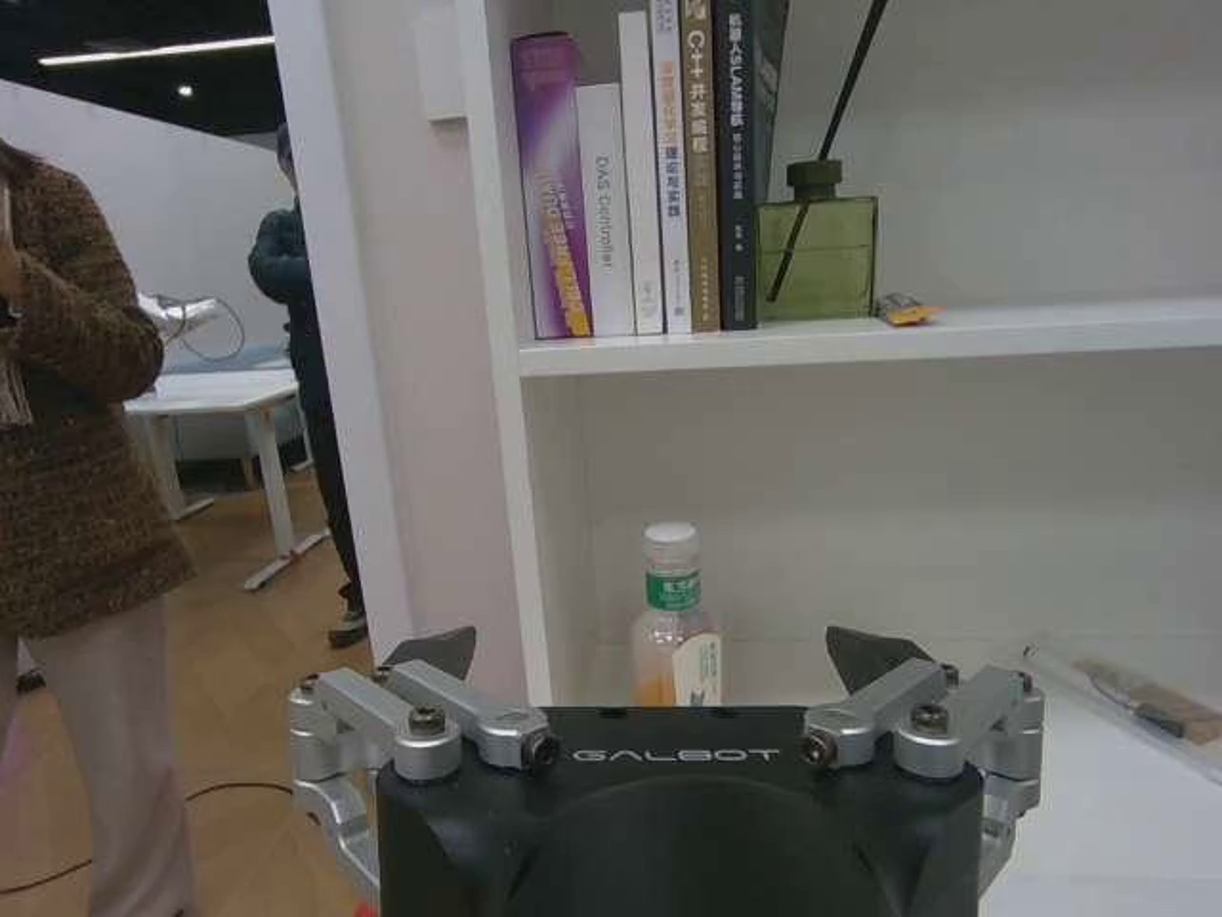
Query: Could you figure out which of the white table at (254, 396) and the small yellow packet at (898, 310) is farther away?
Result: The white table.
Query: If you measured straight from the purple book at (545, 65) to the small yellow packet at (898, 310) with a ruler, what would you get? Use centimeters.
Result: 29 cm.
